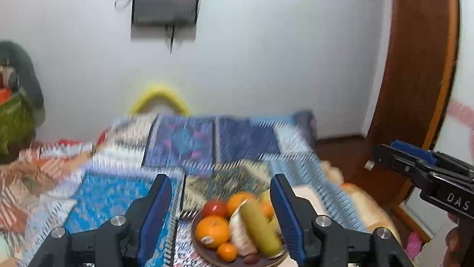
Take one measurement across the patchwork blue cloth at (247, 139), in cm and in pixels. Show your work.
True span ≈ 19.5 cm
Edges: (215, 139), (276, 139)
Span in the image = 276 - 215 = 61 px
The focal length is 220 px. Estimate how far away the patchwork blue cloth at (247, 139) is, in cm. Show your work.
Depth = focal length × true span / span in the image = 220 × 19.5 / 61 = 70.3 cm
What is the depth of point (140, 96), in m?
1.339
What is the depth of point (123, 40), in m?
1.164
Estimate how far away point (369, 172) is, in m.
1.549
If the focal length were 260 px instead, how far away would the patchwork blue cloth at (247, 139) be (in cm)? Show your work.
Depth = focal length × true span / span in the image = 260 × 19.5 / 61 = 83.1 cm
